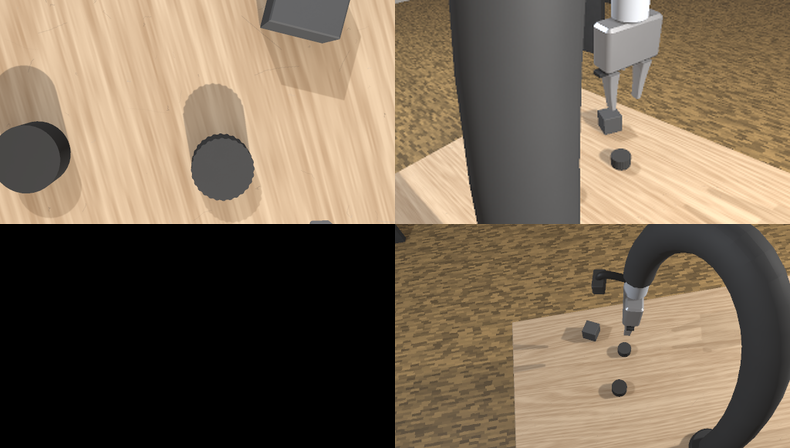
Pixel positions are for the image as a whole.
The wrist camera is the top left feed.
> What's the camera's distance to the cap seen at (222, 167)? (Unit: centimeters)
26.4
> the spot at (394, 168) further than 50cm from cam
No.
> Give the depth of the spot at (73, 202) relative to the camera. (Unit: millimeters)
286
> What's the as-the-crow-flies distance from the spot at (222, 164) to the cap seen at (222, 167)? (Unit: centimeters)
0.2
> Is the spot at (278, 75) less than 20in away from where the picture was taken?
Yes.
